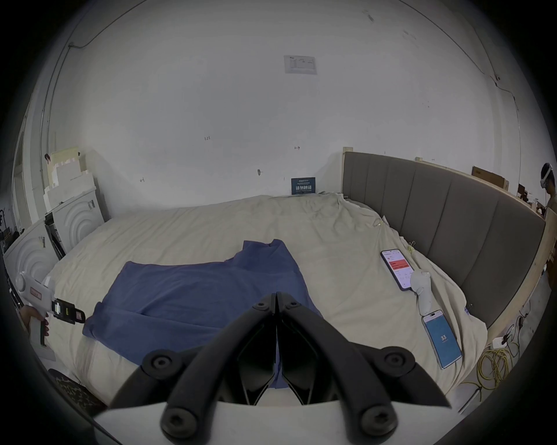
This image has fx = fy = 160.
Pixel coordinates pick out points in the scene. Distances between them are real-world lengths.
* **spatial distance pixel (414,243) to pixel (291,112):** 1.025 metres
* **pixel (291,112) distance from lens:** 0.942 metres
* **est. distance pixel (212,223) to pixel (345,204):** 0.689 metres
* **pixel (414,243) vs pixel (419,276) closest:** pixel (419,276)
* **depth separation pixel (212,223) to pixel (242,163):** 0.294 metres
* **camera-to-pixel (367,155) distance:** 0.723 metres
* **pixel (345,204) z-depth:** 0.822 metres
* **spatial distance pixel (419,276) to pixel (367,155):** 0.644 metres
